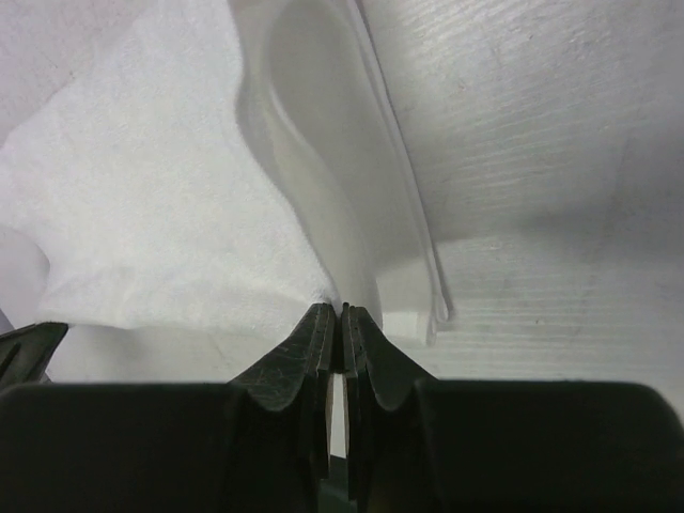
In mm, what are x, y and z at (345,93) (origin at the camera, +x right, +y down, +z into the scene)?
(2, -67, 175)

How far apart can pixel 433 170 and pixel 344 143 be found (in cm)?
4.2

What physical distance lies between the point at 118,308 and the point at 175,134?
6.41 inches

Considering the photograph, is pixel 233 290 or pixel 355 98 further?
pixel 233 290

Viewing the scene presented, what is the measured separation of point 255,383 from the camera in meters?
0.076

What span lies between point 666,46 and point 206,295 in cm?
25.8

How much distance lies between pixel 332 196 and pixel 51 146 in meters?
0.241

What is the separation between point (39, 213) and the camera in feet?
1.179

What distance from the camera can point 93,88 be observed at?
25.9 centimetres

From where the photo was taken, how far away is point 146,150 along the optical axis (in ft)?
0.842

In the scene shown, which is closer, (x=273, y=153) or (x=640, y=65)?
(x=640, y=65)

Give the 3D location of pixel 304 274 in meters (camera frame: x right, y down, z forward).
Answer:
(-0.019, 0.010, 0.230)

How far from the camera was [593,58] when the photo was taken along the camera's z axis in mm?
126

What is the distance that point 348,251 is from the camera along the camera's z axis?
0.210m

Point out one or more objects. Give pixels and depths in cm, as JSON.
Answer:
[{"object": "white towel", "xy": [160, 214], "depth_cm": 27.6}]

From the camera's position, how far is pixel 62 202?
333 mm

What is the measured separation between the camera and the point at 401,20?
151 mm

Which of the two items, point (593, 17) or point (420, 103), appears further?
point (420, 103)
